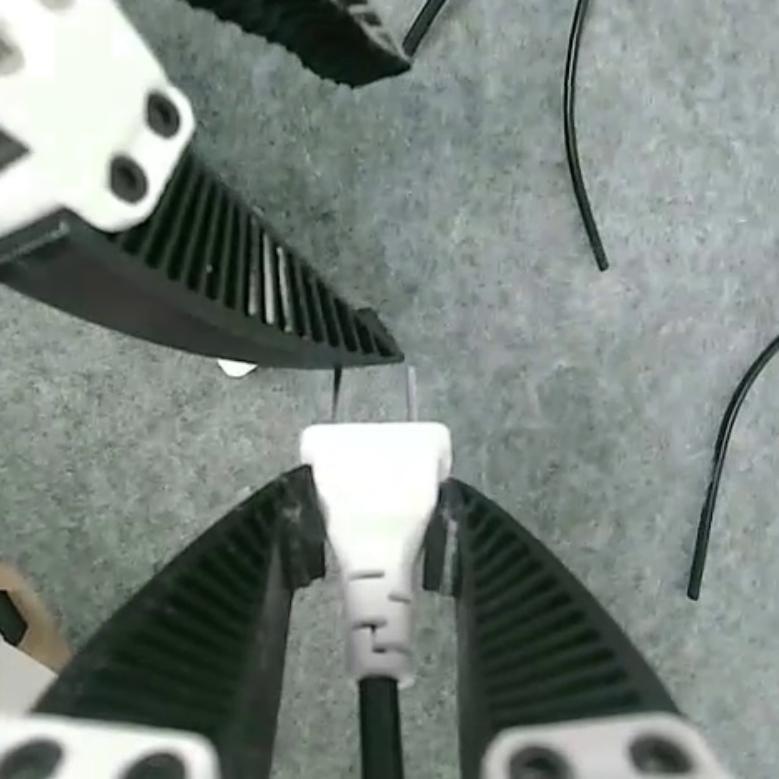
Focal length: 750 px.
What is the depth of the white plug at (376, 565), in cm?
10.8
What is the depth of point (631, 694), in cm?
8.1
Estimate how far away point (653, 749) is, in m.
0.074
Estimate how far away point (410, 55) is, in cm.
22.2
